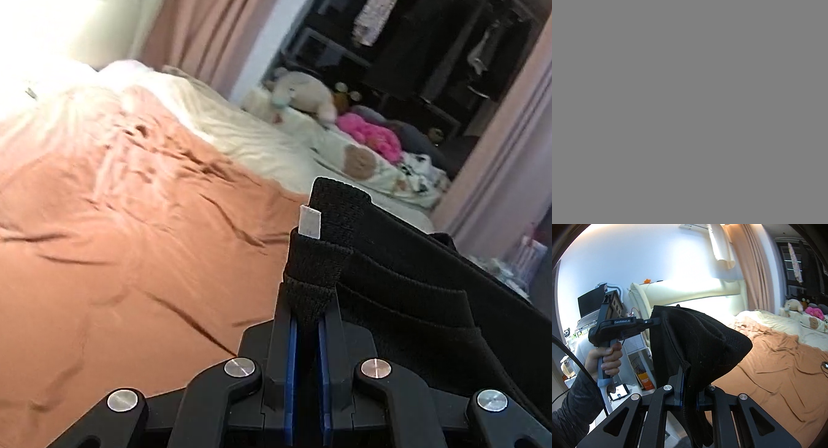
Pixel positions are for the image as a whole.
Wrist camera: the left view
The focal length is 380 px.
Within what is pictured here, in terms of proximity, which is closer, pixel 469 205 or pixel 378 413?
pixel 378 413

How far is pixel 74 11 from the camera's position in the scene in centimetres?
90.6

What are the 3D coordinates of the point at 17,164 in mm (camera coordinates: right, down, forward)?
(-467, -95, 553)

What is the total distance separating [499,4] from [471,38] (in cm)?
37.1

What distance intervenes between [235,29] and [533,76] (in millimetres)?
1517

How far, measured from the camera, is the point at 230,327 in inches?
25.64

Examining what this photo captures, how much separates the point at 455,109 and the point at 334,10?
1174 mm

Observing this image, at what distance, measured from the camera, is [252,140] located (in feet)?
4.33

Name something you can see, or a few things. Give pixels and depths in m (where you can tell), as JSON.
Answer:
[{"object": "small black knit garment", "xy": [423, 285]}, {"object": "white tag", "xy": [312, 224], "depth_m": 0.113}, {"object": "rumpled orange sheet", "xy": [56, 228], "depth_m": 0.602}]

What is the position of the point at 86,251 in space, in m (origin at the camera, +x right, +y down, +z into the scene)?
(-0.342, 0.054, 0.614)

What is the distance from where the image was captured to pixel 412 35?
1792mm

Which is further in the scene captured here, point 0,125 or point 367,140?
point 367,140

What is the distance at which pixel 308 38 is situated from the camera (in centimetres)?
232.1

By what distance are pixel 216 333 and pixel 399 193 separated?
60.24 inches

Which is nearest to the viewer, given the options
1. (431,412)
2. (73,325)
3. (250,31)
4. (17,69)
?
(431,412)

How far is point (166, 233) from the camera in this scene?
0.80 meters

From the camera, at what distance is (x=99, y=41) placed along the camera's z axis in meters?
1.16

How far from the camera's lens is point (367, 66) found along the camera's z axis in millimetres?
2223
